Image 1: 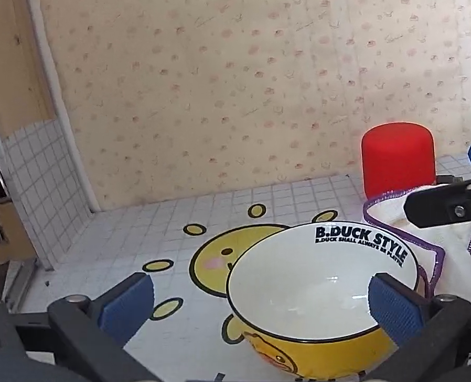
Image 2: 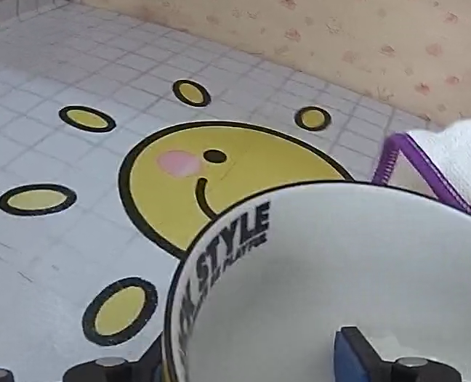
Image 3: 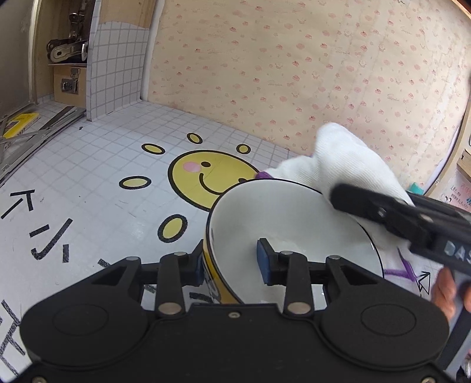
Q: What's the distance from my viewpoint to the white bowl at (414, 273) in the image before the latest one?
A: about 152 mm
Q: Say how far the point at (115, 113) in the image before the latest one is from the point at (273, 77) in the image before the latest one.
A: about 124 mm
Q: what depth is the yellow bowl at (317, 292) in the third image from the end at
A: about 264 mm
